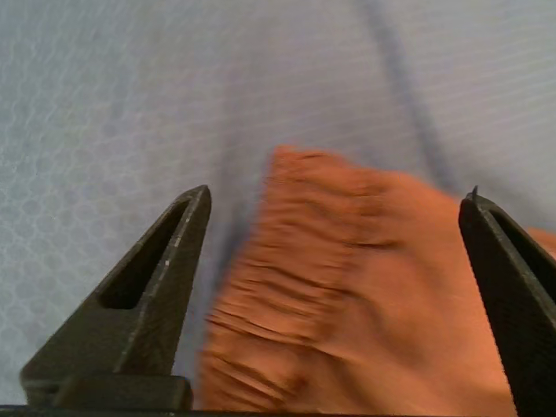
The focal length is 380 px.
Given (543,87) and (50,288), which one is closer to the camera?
(50,288)

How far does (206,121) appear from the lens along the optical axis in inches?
6.85

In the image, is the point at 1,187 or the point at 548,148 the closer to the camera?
the point at 1,187

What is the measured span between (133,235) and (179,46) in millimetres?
85

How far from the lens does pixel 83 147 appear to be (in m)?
0.160

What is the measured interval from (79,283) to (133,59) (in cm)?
9.6

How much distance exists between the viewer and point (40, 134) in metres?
0.156

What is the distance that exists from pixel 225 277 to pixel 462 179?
0.473ft

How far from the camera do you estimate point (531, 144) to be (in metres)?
0.224

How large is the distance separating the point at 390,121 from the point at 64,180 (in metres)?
0.157

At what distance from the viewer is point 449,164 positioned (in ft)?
0.688

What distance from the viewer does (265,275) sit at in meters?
0.171

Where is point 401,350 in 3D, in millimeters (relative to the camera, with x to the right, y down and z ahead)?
(53, 61, 159)

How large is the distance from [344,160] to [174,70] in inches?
3.55

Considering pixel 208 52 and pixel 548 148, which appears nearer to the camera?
pixel 208 52

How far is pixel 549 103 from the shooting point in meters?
0.228

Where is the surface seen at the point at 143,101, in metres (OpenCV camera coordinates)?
(-0.057, -0.045, 0.166)

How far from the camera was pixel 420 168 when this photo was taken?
206 millimetres

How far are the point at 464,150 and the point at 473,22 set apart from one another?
0.075 metres

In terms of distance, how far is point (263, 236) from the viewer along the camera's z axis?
0.175 m

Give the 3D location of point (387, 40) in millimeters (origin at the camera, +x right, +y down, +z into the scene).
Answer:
(58, -90, 198)
